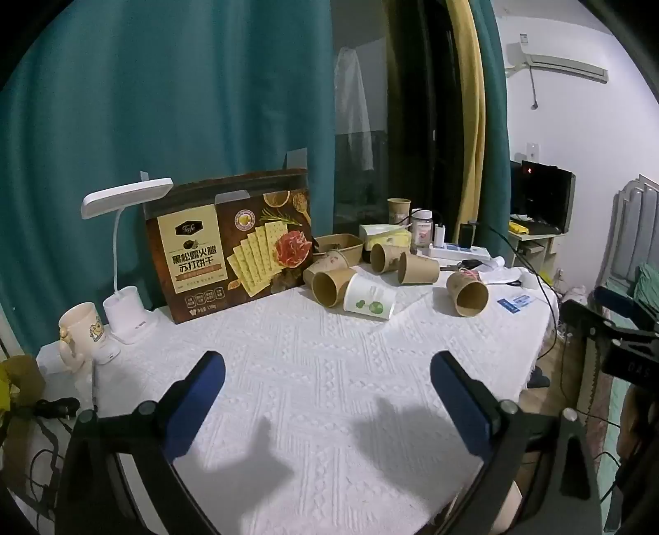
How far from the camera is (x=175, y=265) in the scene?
1.312ft

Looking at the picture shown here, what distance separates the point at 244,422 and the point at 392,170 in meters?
1.342

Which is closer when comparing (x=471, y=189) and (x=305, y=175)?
(x=305, y=175)

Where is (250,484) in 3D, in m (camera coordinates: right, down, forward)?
(-0.077, 0.206, 0.185)

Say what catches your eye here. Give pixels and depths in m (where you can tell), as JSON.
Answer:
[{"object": "cracker box", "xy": [231, 243], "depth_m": 0.447}, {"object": "white tablecloth", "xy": [313, 371], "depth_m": 0.341}, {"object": "jar", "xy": [421, 224], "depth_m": 0.718}, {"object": "white desk lamp", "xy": [126, 311], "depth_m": 0.382}, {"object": "brown bowl", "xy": [340, 245]}, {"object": "power strip", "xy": [461, 251], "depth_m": 0.649}]

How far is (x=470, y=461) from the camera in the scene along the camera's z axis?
0.624 ft

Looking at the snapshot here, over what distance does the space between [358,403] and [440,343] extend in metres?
0.176

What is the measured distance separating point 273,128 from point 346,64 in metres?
1.230

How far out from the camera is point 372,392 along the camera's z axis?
0.301 m

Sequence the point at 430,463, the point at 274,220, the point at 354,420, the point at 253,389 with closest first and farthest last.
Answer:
1. the point at 430,463
2. the point at 354,420
3. the point at 253,389
4. the point at 274,220

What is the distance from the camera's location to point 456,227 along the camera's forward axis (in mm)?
1023

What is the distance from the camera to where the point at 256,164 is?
1.805 ft

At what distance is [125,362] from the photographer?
321mm

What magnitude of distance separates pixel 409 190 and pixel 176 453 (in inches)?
54.33

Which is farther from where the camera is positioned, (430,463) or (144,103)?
(144,103)

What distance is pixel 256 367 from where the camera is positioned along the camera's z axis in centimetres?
34.7

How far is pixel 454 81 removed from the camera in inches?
32.59

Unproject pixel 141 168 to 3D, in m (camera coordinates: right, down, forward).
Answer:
(-0.378, -0.229, 0.376)
